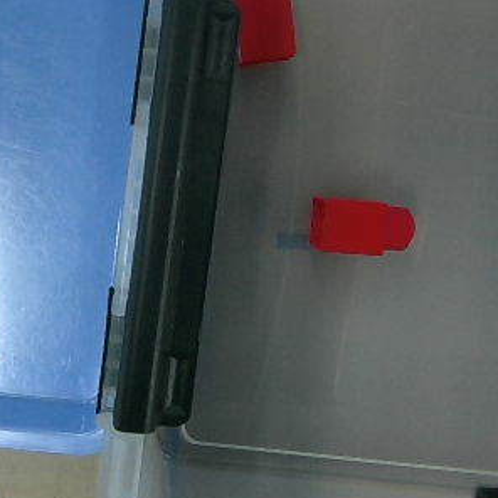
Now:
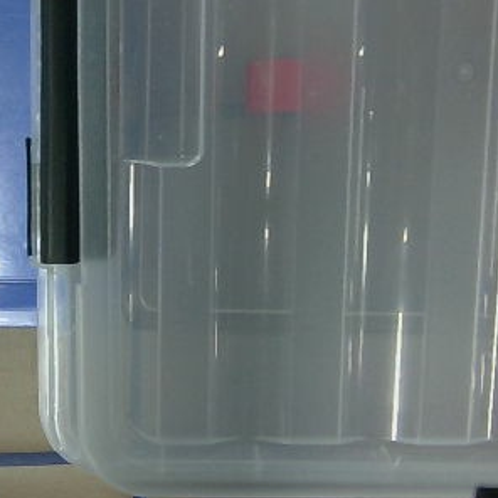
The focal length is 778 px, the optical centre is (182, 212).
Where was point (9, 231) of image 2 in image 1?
[48, 345]
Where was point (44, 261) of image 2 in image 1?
[118, 425]
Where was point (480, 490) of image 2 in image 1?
on the gripper
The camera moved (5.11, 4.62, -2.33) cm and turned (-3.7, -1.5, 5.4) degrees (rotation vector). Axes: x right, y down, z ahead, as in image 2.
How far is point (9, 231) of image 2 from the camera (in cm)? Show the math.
Match in image 1: (48, 345)
Lens distortion: small
Without the rotation = (48, 345) rotated by (3.7, 1.5, -5.4) degrees = (81, 304)
Shift in y = 304 - 231 = 73 px
Pixels from centre = 304 - 212 = 92 px
Depth = (focal length * move down - pixels from centre * move ahead) / shift = (778 * 4.62 - 92 * (-2.33)) / 73 = (3594.36 - (-214.36)) / 73 = 3808.72 / 73 = 52.2 cm
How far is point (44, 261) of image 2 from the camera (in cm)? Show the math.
Match in image 1: (118, 425)
Lens distortion: small
Without the rotation = (118, 425) rotated by (3.7, 1.5, -5.4) degrees = (157, 376)
Shift in y = 376 - 261 = 115 px
Pixels from centre = 376 - 212 = 164 px
Depth = (focal length * move down - pixels from centre * move ahead) / shift = (778 * 4.62 - 164 * (-2.33)) / 115 = (3594.36 - (-382.12)) / 115 = 3976.48 / 115 = 34.6 cm
